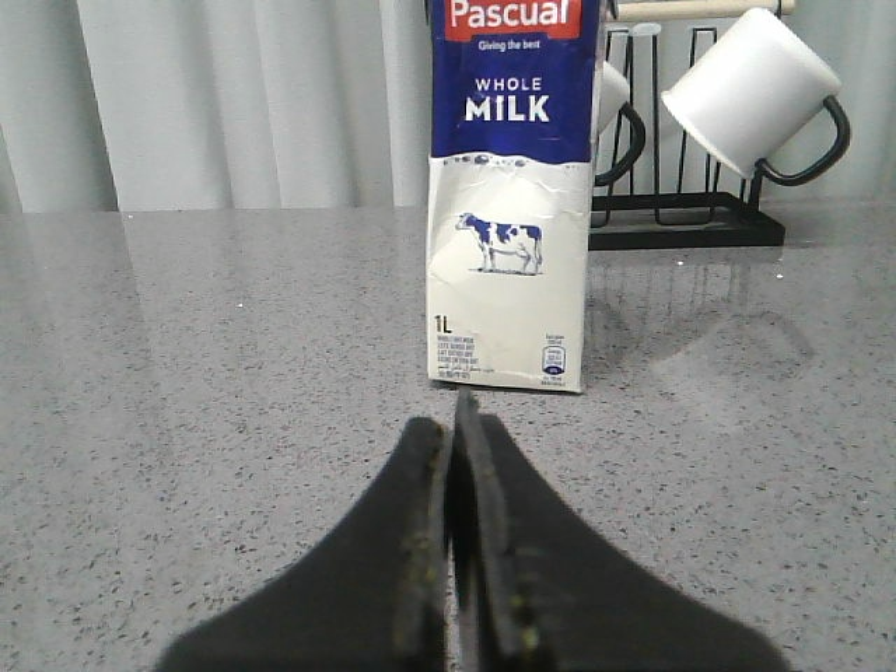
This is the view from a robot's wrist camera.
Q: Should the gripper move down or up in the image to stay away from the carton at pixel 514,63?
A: down
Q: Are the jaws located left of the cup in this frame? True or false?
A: true
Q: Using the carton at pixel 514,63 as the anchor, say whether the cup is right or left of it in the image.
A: right
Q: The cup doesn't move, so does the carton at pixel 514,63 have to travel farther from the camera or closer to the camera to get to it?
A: farther
